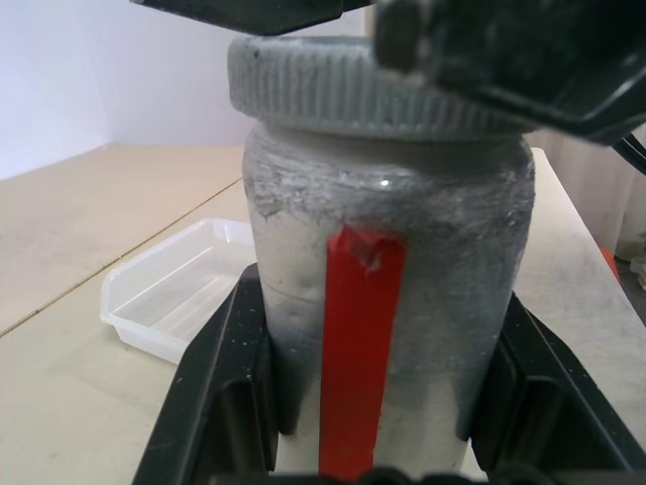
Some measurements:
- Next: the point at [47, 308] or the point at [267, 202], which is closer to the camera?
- the point at [267, 202]
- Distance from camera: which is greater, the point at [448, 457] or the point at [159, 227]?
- the point at [159, 227]
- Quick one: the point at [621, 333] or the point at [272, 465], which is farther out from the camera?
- the point at [621, 333]
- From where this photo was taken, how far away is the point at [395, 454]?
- around 68 millimeters
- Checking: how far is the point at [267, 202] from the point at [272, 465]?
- around 46 millimeters
